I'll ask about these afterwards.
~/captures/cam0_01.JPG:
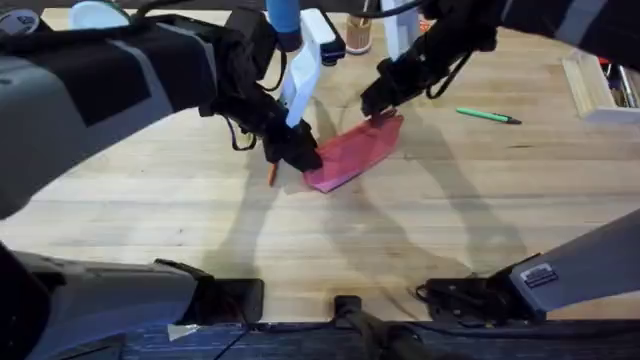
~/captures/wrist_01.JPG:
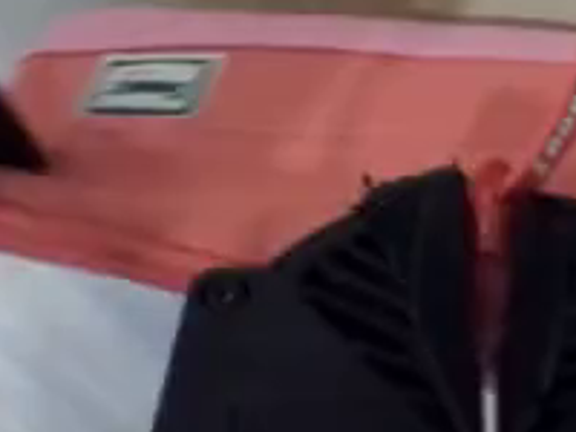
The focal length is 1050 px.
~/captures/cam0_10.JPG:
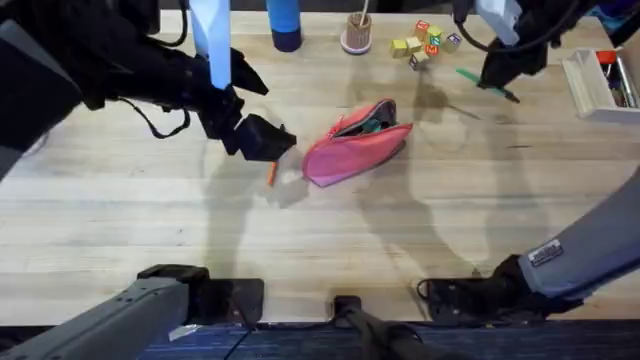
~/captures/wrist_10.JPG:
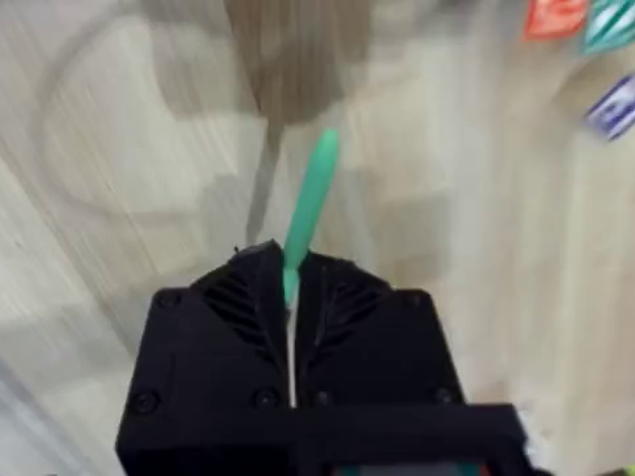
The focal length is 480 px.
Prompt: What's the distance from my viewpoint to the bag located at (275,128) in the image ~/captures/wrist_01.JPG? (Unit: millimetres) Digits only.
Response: 253

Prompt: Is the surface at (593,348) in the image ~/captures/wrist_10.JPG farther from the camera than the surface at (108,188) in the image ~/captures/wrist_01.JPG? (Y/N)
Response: Y

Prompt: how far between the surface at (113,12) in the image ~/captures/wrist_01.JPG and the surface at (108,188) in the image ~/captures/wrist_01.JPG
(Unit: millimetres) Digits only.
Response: 75

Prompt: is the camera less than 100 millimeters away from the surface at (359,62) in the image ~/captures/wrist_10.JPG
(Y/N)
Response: N

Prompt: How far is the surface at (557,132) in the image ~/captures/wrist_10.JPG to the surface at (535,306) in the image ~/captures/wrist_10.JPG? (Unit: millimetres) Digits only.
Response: 147

